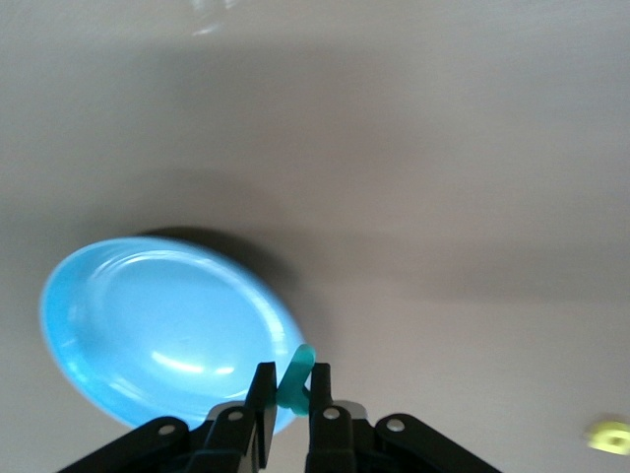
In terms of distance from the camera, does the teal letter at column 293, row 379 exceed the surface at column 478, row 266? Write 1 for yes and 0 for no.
0

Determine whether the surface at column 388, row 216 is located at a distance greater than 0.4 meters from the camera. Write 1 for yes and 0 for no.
0

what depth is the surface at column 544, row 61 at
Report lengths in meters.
0.179

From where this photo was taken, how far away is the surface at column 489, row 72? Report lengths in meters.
0.185

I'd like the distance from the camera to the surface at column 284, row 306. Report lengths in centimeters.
27.0

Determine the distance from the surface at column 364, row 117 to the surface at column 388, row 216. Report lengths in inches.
2.3

